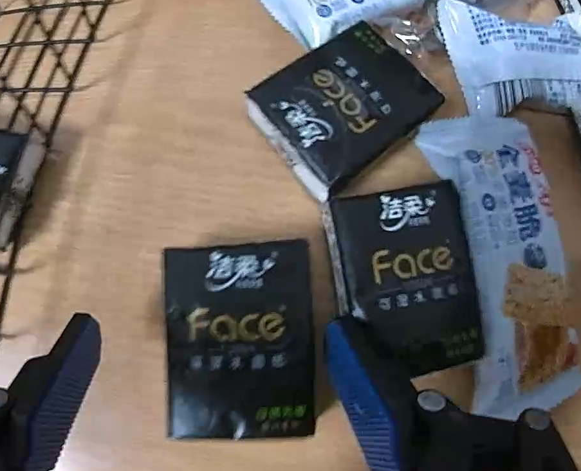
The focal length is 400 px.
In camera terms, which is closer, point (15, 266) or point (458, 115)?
point (15, 266)

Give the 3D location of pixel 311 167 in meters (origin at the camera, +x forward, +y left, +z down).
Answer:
(0.127, -0.007, -0.022)

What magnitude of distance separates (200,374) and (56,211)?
3.46 inches

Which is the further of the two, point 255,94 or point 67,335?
point 255,94

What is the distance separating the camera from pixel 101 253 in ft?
0.44

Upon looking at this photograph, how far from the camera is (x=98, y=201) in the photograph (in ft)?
0.46

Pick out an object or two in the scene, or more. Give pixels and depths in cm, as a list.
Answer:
- round wooden table [149, 87]: 15.1 cm
- cracker packet [517, 266]: 11.7 cm

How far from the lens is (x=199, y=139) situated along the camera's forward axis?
5.79 inches

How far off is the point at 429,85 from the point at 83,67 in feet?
0.49

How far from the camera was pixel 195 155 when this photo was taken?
145 mm

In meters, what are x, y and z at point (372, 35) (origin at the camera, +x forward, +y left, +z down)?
(0.138, -0.035, -0.076)

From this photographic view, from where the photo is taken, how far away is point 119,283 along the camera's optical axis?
0.13 metres

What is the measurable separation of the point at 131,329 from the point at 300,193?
0.08 metres

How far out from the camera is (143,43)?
0.16m

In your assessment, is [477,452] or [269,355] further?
[269,355]

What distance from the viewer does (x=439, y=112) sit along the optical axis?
6.15 inches

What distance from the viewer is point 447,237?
4.78 inches

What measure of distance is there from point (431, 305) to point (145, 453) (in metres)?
0.11
